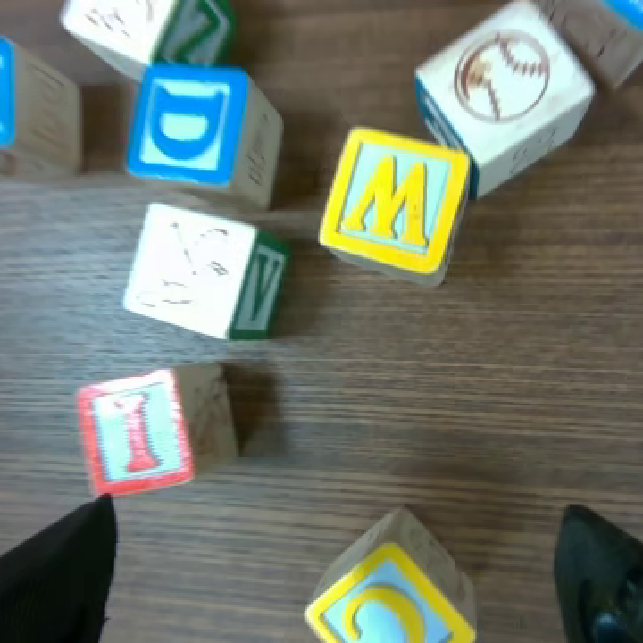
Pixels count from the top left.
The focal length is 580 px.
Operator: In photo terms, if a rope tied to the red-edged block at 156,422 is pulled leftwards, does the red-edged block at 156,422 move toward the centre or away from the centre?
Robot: away from the centre
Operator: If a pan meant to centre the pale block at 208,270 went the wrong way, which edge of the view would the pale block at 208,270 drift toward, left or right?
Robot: left
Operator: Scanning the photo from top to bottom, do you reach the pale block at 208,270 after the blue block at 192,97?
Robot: yes
